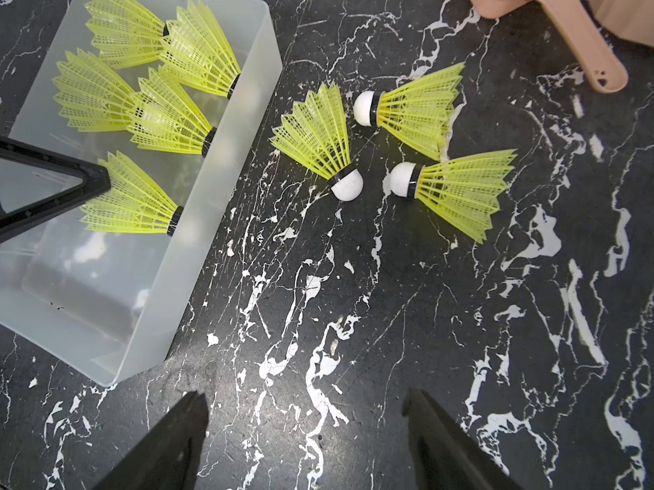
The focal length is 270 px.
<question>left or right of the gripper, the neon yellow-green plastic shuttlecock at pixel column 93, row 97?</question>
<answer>I'm going with left.</answer>
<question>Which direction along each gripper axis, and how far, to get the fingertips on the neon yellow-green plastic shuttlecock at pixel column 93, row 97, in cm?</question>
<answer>The TCP reaches the neon yellow-green plastic shuttlecock at pixel column 93, row 97 after a tool-frame translation of 17.7cm left, 9.1cm up and 18.9cm forward.</answer>
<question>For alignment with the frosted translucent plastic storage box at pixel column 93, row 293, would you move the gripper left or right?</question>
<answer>Left, no doubt.</answer>
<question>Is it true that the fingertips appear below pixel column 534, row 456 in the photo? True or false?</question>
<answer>False.</answer>
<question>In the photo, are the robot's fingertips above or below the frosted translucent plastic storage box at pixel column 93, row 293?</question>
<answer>In the photo, the robot's fingertips are below the frosted translucent plastic storage box at pixel column 93, row 293.</answer>
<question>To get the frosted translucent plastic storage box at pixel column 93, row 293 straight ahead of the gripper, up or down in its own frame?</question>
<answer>In the tool frame, pointing straight at the frosted translucent plastic storage box at pixel column 93, row 293 requires the gripper to move down.</answer>
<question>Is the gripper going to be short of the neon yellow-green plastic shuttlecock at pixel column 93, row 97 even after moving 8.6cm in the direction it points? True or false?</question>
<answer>true</answer>
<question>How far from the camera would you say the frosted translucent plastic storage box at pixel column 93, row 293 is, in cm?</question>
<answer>The camera is 26.1cm from the frosted translucent plastic storage box at pixel column 93, row 293.</answer>
